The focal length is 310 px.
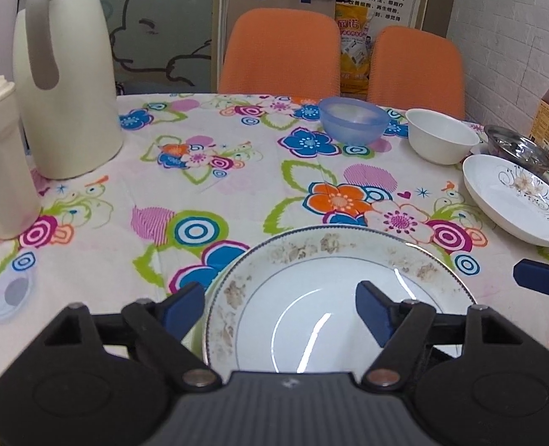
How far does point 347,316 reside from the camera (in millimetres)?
203

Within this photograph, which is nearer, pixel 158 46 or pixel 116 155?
pixel 116 155

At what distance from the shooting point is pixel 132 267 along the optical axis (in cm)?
22.8

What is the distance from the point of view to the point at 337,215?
29.3 cm

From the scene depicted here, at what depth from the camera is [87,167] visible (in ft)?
1.05

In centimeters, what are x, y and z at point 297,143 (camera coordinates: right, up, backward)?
(3.0, 10.5, -40.2)

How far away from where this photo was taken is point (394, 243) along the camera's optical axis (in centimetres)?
21.8

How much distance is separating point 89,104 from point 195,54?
49.64 inches

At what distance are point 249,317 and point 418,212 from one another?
21.5 centimetres

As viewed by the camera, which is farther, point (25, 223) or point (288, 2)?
point (288, 2)

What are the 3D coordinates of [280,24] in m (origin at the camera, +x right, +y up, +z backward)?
(0.010, 0.604, -0.817)

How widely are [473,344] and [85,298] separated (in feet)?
0.78

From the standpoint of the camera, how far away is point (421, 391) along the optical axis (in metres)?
0.05

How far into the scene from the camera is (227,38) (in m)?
1.13

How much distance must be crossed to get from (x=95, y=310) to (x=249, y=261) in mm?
121

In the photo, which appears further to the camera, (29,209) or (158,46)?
(158,46)

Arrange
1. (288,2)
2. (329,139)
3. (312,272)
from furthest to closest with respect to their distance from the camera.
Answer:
1. (288,2)
2. (329,139)
3. (312,272)

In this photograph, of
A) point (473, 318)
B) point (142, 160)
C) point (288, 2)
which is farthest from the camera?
point (288, 2)

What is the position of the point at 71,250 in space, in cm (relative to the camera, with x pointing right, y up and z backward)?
(-18.0, -2.6, -23.5)

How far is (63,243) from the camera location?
238 mm

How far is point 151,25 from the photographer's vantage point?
120.9cm

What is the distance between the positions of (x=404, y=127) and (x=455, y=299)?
37.8 centimetres

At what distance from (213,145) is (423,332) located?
0.35 meters
